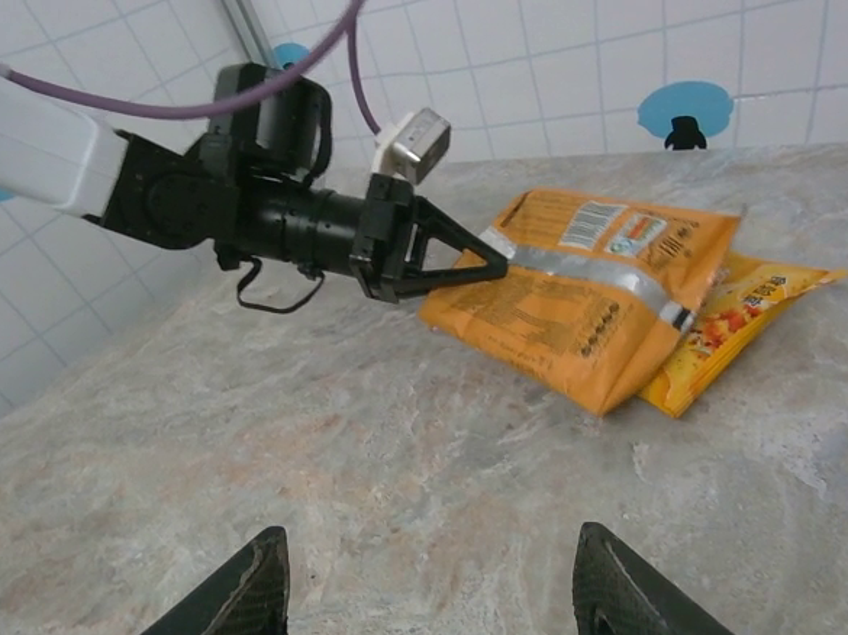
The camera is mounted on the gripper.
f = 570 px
Question: How big is the gap between the gripper tips and the orange snack packet at (600, 293)? I need it in centimetres. Tell me briefly.
Answer: Around 27.7 cm, I'd say.

Question: What distance along the pointing axis separates the jaws from the small yellow-orange packet at (755, 289)? I need it in centimetres. Tell me briefly.
Answer: Still 24.8 cm.

Question: How far do the fingertips need to slide left or right to match up with the small yellow-orange packet at (755, 289)? I need it in centimetres. Tell me briefly.
Answer: Something like 19.3 cm right.

